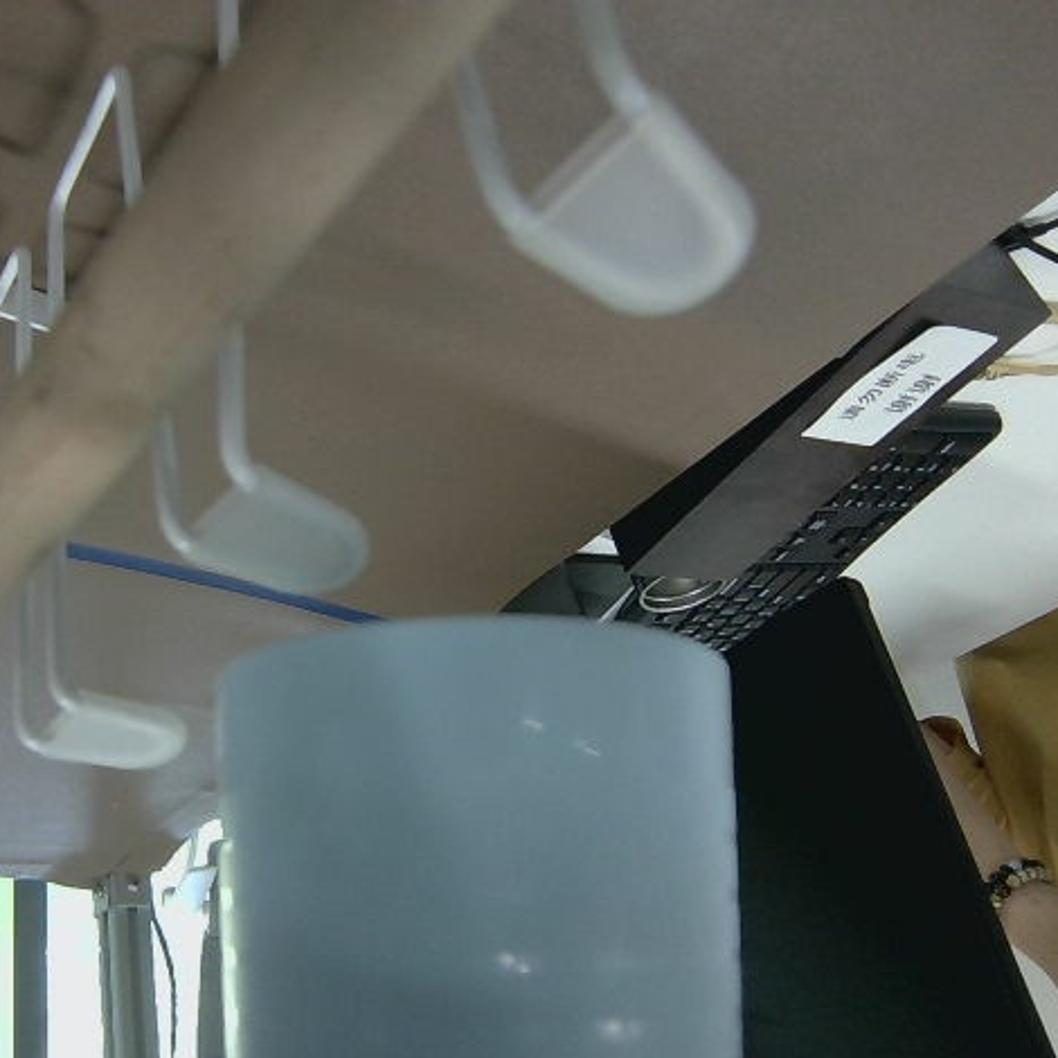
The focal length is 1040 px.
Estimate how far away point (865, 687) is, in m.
0.475
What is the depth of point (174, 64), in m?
0.252
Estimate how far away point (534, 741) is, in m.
0.125
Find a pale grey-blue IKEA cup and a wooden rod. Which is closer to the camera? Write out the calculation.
Pale grey-blue IKEA cup: at (478, 811), depth ~ 12.3 cm
Wooden rod: at (282, 136), depth ~ 7.6 cm
Compare the depths: 7.6 < 12.3
Closer: wooden rod
